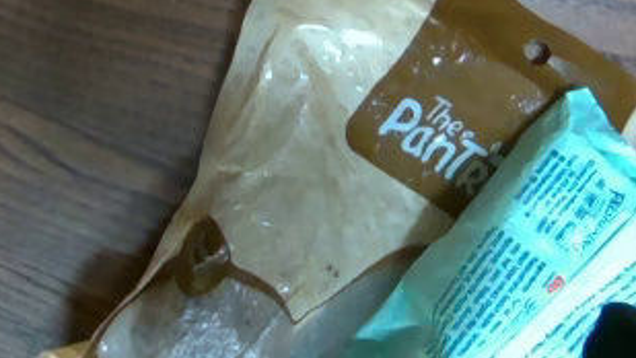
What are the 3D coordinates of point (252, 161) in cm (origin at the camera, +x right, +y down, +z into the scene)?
(-1.8, -0.5, 18.1)

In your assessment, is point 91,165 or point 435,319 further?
point 91,165

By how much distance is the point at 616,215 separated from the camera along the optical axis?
186mm

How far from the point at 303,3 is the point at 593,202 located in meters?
0.091

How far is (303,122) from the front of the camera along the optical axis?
18.3 centimetres

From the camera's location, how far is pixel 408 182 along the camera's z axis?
0.196 meters

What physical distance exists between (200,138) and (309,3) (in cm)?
5.8

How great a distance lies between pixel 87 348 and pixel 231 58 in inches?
3.80

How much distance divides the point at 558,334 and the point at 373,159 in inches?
2.60

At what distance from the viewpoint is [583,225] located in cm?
18.5

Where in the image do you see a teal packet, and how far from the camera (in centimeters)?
(554,289), 18.6 centimeters

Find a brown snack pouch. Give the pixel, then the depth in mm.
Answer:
(348, 173), 190 mm

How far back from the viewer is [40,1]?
190 millimetres

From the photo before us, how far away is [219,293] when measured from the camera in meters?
0.186

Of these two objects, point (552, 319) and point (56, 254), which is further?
point (56, 254)

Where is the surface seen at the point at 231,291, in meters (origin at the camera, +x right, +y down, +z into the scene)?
(-0.024, 0.030, 0.186)

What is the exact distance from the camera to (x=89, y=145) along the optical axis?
20.6cm

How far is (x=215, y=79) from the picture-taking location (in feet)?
0.660
